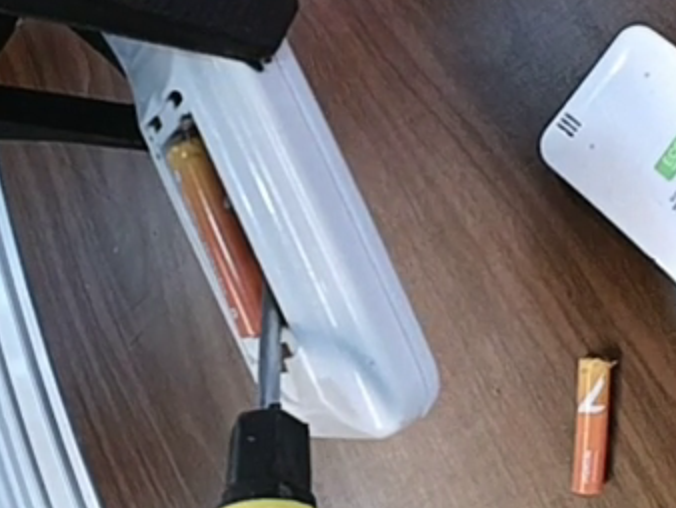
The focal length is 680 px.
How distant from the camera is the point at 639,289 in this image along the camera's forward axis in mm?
203

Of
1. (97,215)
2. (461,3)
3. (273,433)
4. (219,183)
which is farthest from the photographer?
(97,215)

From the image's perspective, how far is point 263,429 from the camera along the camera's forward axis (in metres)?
0.099

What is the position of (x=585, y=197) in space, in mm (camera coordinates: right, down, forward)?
(81, -18, 213)

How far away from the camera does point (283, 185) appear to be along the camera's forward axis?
0.118 meters

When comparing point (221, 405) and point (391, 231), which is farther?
point (221, 405)

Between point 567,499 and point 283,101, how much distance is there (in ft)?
0.543

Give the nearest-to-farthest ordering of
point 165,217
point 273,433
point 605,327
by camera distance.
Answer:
point 273,433
point 605,327
point 165,217

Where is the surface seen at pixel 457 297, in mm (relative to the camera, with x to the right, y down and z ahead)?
(41, 15, 233)

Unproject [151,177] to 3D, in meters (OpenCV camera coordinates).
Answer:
(-0.087, -0.036, 0.307)

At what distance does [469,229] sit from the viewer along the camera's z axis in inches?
9.14

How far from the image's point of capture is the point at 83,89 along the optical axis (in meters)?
0.338

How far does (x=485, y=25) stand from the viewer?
232 mm

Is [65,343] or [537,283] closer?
[537,283]

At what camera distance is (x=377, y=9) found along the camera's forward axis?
253mm

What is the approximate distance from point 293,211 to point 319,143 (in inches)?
0.54

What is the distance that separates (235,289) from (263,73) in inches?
1.75

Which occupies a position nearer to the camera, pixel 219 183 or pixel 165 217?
pixel 219 183

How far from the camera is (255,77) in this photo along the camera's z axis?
118 millimetres

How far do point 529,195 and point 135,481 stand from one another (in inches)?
8.64

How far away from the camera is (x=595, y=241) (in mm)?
211

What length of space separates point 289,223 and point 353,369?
0.094ft

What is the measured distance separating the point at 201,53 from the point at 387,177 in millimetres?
137
